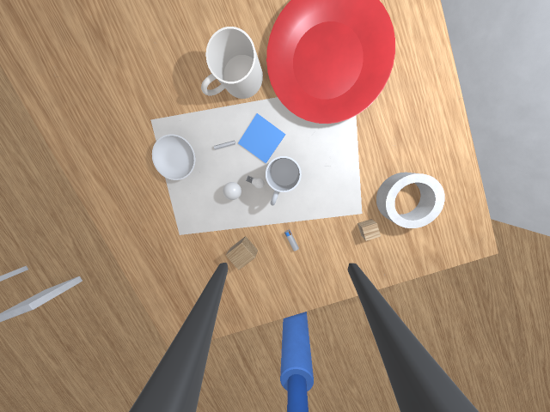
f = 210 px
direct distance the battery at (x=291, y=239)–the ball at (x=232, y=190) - 17cm
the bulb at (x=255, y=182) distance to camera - 45cm
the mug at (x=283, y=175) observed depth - 46cm
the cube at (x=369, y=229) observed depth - 44cm
